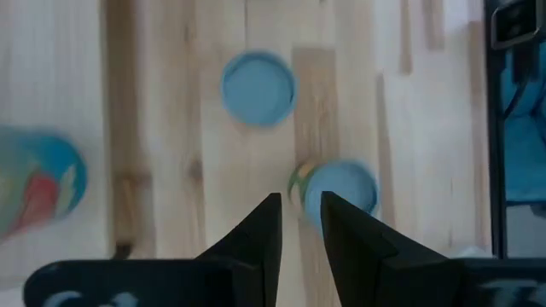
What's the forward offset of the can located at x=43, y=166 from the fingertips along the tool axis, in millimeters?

45 millimeters

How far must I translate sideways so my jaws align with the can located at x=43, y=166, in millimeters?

left 141 millimeters

